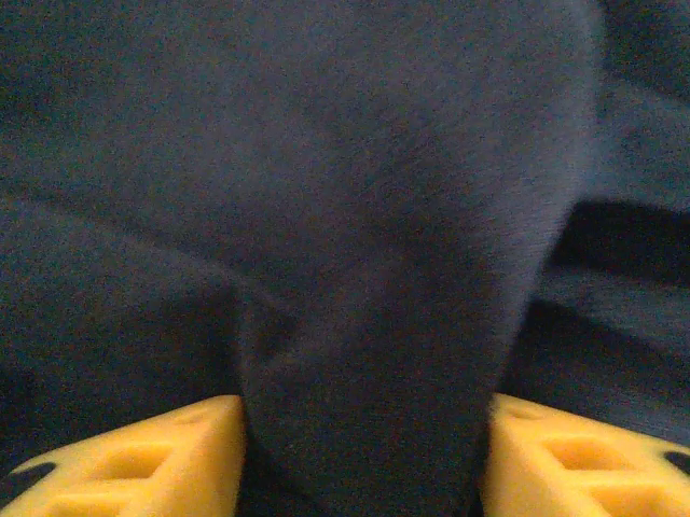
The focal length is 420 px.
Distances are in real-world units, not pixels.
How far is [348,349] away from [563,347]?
0.161 feet

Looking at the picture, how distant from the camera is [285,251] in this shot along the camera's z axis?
92 mm

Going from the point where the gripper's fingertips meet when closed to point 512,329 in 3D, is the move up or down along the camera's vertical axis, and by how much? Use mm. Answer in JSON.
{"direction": "up", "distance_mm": 22}

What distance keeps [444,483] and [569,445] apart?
0.025 meters

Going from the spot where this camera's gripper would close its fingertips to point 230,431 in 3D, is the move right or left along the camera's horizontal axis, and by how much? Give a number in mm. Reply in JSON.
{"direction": "left", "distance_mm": 27}

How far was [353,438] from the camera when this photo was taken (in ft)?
0.271

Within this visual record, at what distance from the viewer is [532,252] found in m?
0.075

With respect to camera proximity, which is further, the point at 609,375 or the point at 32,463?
the point at 609,375

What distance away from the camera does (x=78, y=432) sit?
9.9 centimetres

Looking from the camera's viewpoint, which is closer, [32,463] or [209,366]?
[32,463]

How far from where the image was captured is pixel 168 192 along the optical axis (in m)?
0.098

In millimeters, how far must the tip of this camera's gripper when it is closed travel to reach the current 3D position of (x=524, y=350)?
40

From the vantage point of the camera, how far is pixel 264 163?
9.6cm

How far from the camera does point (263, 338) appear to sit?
0.089 meters

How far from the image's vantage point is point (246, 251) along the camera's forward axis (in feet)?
0.303

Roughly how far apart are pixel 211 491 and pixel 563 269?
0.288ft

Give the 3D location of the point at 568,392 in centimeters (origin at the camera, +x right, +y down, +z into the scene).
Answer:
(4.9, 2.9, 9.2)

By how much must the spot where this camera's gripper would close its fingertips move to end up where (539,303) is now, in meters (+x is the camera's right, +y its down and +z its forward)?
(0.041, -0.024, 0.001)

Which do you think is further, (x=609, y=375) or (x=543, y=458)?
(x=609, y=375)

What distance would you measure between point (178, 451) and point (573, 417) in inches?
2.71

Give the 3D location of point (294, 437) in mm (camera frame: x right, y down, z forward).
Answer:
(-11, 36, 84)

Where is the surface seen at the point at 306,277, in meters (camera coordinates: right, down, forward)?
(-0.009, 0.004, 0.090)

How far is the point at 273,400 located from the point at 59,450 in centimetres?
3.7

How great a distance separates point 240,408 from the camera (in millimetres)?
92
